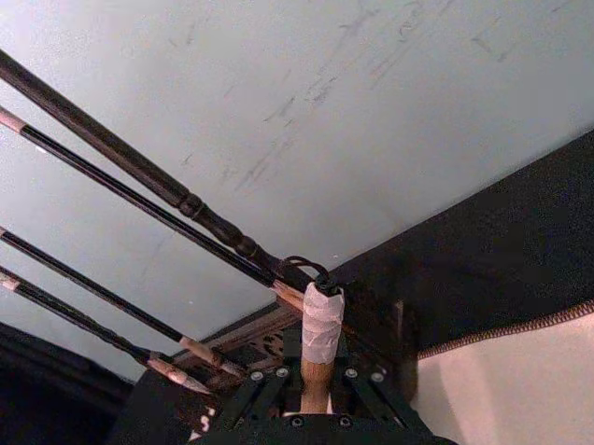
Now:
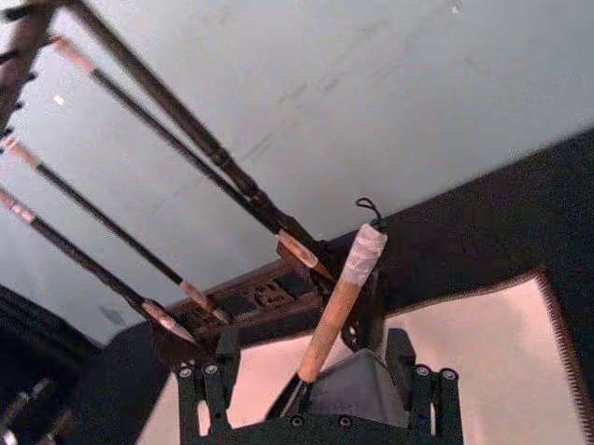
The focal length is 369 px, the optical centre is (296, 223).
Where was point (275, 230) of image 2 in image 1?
[268, 283]
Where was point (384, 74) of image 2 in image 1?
[379, 72]
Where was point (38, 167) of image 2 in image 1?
[3, 236]
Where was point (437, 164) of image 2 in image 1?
[457, 166]
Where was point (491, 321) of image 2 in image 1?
[554, 366]
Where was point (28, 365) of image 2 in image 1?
[63, 412]
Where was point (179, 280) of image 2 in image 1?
[179, 336]
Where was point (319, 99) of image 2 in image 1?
[310, 111]
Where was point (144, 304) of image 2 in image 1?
[149, 361]
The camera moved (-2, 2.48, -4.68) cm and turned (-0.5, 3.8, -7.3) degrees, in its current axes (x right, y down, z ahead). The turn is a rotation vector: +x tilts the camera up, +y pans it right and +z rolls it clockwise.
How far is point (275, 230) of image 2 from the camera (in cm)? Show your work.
Match in image 1: (268, 283)
Lens distortion: small
With the camera's turn undone = (268, 283) rotated by (0.5, -3.8, 7.3) degrees = (236, 275)
Parallax in y = 275 - 230 = 45 px
Pixels from centre = 275 - 223 = 52 px
Depth = (focal length * move down - pixels from centre * move ahead) / parallax = (369 * 2.48 - 52 * (-4.68)) / 45 = (915.12 - (-243.36)) / 45 = 1158.48 / 45 = 25.7 cm
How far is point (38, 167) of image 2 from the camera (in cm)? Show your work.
Match in image 1: (3, 236)
Lens distortion: small
With the camera's turn undone = (3, 236) rotated by (0.5, -3.8, 7.3) degrees = (-38, 192)
Parallax in x = -38 - 38 = -76 px
Pixels from centre = -38 - 296 = -334 px
Depth = (focal length * move right - pixels from centre * move ahead) / parallax = (369 * (-2) - (-334) * (-4.68)) / (-76) = (-738 - 1563.12) / (-76) = -2301.12 / (-76) = 30.3 cm
